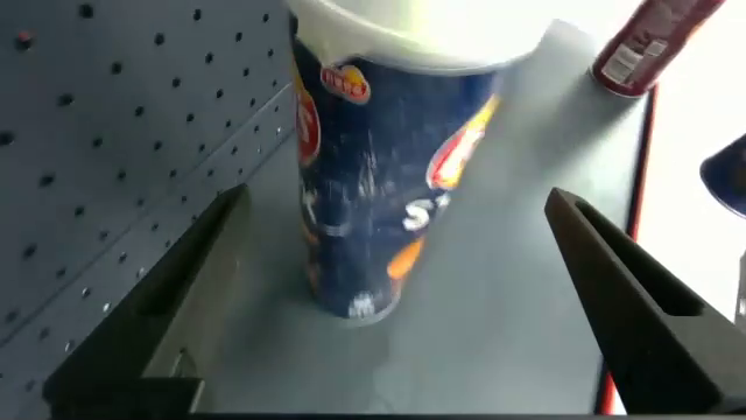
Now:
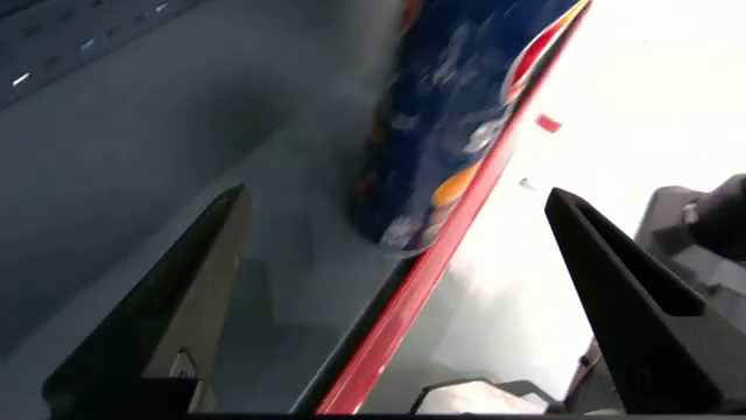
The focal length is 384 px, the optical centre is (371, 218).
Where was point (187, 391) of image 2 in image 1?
on the gripper
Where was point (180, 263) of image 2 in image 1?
on the gripper
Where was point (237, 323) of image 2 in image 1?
out of view
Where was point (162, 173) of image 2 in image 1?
[318, 371]
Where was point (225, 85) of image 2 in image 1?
hidden
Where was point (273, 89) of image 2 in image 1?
hidden
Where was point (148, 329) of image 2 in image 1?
on the gripper
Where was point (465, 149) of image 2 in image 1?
moved
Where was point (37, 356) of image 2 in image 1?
out of view
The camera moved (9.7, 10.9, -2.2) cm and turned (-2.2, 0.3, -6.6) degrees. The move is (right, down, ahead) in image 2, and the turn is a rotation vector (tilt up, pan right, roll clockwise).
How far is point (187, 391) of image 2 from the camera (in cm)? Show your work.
Same point in image 1: it moves with the camera, so can't triangulate
Depth: about 6.3 cm
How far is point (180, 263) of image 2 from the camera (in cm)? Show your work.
Same point in image 1: it moves with the camera, so can't triangulate
Depth: about 8.9 cm
